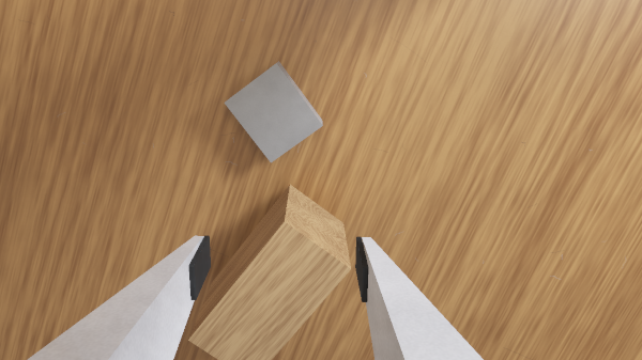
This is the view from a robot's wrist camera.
Operator: In gripper-forward terms, how far away is the surface at [543, 106] from the tips?
Robot: 192 millimetres.
Operator: Estimate the vertical offset, in the gripper frame, from the end-effector axis to the surface at [55, 324].
Robot: 165 millimetres down.
Operator: The gripper should point straight at the block at [274, 112]. How far must it move in each in-plane direction?
Robot: 16 millimetres to the left, 22 millimetres up.
Operator: closer to the fingers: the block at [272, 284] or the surface at [440, 103]
Robot: The block at [272, 284].
